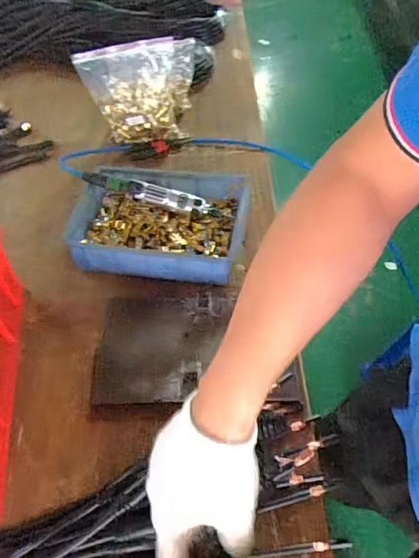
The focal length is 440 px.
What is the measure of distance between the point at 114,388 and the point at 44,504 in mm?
165

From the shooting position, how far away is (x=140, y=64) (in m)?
0.852

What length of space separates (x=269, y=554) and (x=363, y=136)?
472 mm

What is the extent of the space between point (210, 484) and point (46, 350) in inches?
17.41

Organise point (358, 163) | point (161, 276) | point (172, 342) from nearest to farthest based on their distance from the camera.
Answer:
point (358, 163) → point (172, 342) → point (161, 276)

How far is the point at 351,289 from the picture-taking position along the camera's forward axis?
378mm

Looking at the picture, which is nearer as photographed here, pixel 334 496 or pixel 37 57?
pixel 334 496

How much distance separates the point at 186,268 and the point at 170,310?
2.96 inches

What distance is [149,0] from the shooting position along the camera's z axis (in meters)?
1.219

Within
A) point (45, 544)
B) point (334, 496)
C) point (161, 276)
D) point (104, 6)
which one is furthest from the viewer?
point (104, 6)

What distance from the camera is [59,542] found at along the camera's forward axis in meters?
0.511

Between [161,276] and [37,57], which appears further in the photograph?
[37,57]

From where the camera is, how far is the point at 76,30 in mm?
1239

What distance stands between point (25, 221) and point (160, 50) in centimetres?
44.3

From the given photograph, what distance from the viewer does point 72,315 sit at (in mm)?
754

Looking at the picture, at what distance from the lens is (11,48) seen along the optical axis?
1.225 meters

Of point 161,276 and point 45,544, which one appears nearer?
point 45,544

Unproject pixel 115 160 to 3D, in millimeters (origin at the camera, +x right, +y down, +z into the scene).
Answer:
(-198, -249, 895)

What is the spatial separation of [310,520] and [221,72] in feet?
3.497

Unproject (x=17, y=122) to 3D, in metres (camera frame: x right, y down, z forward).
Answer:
(-0.472, -0.385, 1.031)

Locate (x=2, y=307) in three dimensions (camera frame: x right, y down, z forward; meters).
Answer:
(-0.325, 0.045, 0.676)

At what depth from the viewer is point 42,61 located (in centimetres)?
124.7

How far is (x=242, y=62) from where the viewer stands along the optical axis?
1.222m
